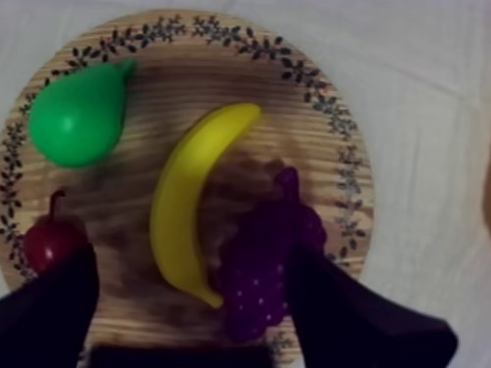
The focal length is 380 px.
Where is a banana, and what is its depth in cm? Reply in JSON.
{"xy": [190, 196], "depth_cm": 25.1}
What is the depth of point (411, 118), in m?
0.28
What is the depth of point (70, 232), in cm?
26.1
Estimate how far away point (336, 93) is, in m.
0.27
